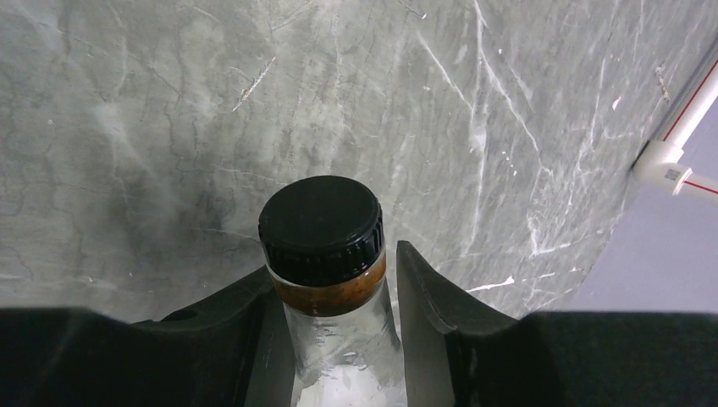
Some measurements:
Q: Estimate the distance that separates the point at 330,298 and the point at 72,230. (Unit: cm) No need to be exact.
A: 8 cm
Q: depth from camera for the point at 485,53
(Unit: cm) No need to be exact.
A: 17 cm
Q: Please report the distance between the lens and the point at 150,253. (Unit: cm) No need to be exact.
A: 12 cm
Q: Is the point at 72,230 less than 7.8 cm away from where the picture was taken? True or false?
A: false
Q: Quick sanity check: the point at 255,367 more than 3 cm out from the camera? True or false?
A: true
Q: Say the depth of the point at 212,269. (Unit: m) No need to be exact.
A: 0.14 m
